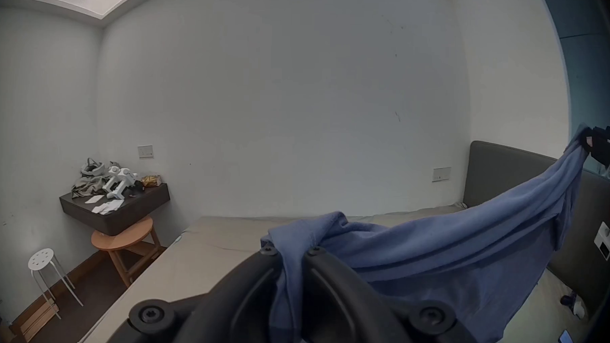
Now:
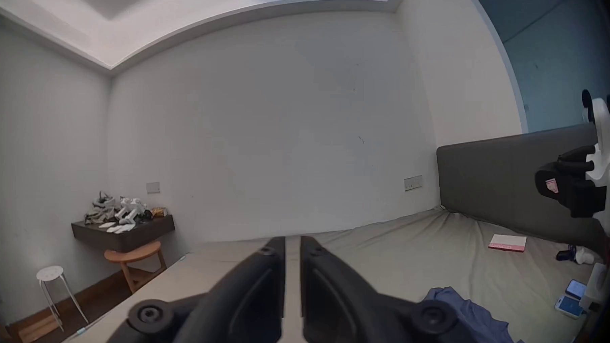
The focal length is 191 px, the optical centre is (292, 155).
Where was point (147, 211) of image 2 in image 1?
[137, 182]
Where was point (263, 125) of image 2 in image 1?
[280, 83]
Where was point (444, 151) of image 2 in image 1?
[479, 147]
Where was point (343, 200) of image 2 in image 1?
[366, 183]
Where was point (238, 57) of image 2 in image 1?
out of view
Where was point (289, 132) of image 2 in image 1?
[313, 96]
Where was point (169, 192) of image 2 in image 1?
[163, 158]
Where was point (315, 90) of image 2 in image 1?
[350, 48]
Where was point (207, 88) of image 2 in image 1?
[212, 34]
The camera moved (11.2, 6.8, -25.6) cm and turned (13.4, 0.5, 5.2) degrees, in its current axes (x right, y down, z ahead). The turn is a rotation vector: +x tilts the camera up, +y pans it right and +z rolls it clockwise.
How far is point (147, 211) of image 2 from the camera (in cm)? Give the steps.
In image 1: (137, 182)
Lens distortion: too large to triangulate
Depth ≈ 117.7 cm
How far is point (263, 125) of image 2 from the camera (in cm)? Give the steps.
In image 1: (280, 83)
Lens distortion: small
Without the rotation = (280, 83) rotated by (-13.4, -0.5, -5.2) degrees = (275, 132)
Parallax in x = 275 − 263 = 12 px
Pixels from centre = 275 − 292 = -17 px
Depth = (focal length × move right − pixels from centre × move ahead) ÷ parallax = (191 × 11.2 − (-17) × (-25.6)) ÷ 12 = (2139.2 − 435.2) ÷ 12 = 1704 ÷ 12 = 142.0 cm
